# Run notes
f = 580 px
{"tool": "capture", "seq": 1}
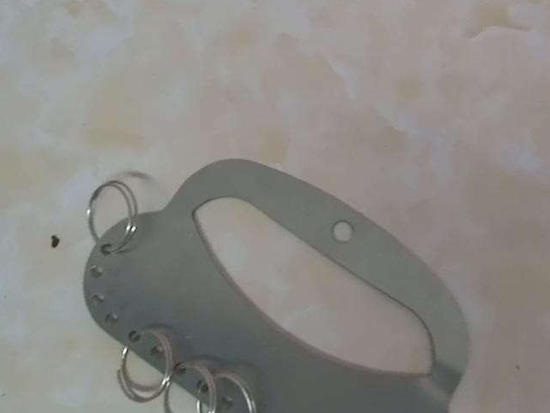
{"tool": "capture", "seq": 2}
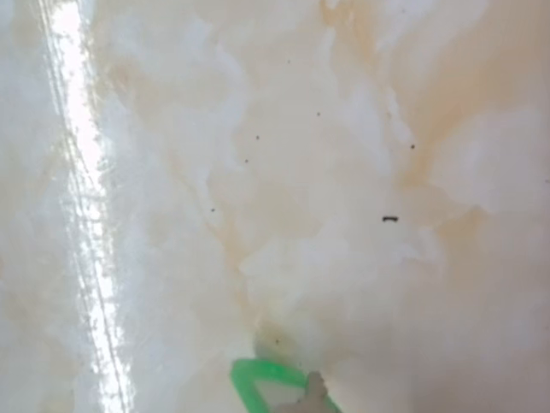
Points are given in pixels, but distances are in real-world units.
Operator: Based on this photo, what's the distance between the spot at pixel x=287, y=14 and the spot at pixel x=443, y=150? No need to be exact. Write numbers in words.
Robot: five centimetres
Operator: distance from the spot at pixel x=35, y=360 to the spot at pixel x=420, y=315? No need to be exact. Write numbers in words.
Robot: ten centimetres
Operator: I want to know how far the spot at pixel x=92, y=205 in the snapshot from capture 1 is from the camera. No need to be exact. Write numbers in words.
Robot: twenty-three centimetres
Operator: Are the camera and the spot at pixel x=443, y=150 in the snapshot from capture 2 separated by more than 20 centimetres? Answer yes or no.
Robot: no
